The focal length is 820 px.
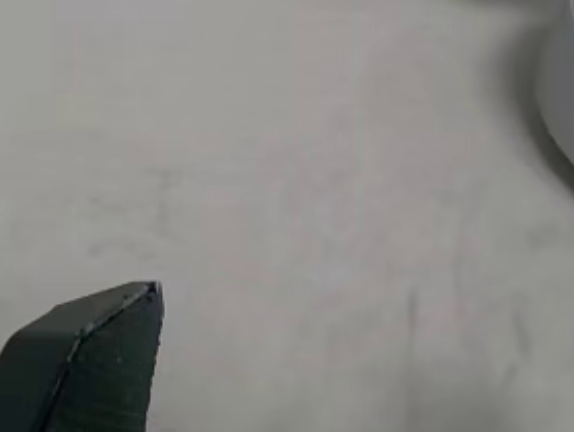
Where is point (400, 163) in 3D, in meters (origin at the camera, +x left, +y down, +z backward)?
(-0.021, -0.010, -0.150)

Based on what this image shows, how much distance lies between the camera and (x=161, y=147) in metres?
0.146

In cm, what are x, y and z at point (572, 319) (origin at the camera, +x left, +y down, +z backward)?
(-4.6, 1.7, -12.9)

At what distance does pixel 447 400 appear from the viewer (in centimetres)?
11.7

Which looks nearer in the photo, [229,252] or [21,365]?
[21,365]

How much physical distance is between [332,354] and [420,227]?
3.2 centimetres

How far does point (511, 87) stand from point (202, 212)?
7.4 cm

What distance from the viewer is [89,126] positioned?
14.6 cm

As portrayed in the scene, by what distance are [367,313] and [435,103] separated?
2.18 inches

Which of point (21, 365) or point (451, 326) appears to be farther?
point (451, 326)

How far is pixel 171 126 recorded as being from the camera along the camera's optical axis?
149 mm

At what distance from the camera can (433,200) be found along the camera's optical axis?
145mm

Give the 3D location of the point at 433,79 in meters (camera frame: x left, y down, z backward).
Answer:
(-0.030, -0.028, -0.167)

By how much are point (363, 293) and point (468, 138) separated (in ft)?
0.149

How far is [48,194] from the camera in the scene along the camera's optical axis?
0.135m

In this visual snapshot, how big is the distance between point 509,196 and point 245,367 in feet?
0.205

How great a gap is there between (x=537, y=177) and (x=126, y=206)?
0.076m

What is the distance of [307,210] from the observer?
0.140 m

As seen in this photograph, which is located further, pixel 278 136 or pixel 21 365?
pixel 278 136

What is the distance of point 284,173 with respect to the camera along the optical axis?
0.475 ft

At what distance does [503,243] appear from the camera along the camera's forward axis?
14.0 centimetres
